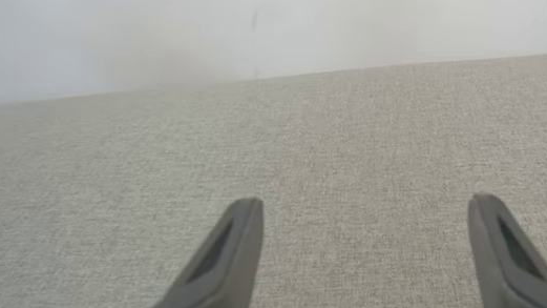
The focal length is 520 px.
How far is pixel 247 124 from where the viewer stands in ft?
1.093

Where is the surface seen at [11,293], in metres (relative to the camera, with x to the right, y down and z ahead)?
(-0.110, 0.060, 0.239)

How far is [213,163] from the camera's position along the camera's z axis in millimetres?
297

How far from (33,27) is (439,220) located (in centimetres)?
53.3

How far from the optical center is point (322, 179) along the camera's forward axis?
0.260 m

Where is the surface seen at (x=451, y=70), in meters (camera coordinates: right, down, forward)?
(0.128, -0.061, 0.360)

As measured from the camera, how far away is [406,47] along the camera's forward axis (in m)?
0.534

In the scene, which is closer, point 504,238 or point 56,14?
point 504,238

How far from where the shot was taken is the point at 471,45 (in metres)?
0.517

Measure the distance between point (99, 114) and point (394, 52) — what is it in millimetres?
297

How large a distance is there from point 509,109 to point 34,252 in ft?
0.853

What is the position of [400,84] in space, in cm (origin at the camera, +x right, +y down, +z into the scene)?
(8.8, -4.9, 35.2)

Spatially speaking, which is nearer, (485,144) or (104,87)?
(485,144)

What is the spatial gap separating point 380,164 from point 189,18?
367mm

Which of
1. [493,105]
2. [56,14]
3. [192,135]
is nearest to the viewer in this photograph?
[493,105]

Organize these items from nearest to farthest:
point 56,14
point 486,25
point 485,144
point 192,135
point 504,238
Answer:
1. point 504,238
2. point 485,144
3. point 192,135
4. point 486,25
5. point 56,14

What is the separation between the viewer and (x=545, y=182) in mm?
223

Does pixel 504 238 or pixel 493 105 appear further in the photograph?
pixel 493 105

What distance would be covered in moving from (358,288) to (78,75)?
51.9 cm

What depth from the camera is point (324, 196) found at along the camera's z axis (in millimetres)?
249

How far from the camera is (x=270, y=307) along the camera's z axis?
0.198 metres

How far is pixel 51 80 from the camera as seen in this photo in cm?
64.1

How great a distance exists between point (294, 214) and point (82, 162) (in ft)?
0.485
